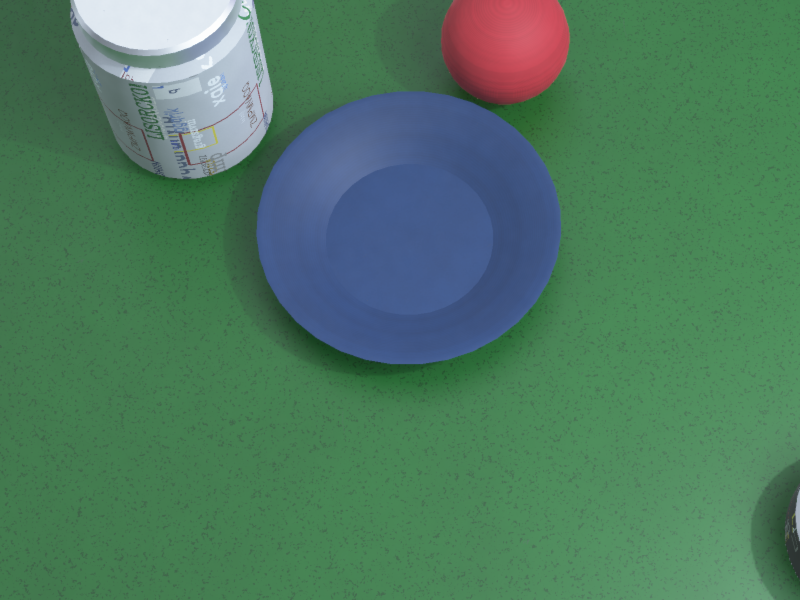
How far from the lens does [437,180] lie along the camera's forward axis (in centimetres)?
83.0

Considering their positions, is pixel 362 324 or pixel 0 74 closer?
pixel 362 324

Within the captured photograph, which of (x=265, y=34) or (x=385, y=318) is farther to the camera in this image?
(x=265, y=34)

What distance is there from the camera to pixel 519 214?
81.2 centimetres

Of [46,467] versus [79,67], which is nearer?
[46,467]

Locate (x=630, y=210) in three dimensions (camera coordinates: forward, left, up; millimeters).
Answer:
(824, -119, 46)

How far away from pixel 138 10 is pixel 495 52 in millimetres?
179

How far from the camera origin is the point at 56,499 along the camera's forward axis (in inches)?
30.39

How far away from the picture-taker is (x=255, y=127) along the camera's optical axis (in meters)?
0.825

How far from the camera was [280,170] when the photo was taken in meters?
0.817

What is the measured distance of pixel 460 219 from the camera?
0.821 metres

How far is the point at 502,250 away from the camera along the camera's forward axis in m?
0.810

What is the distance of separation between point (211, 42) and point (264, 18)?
0.143 m

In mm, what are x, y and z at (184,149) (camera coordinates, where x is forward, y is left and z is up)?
(805, 109, 76)

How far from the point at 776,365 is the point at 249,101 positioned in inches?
11.54

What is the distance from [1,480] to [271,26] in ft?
0.939

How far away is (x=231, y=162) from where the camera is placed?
83.2 cm
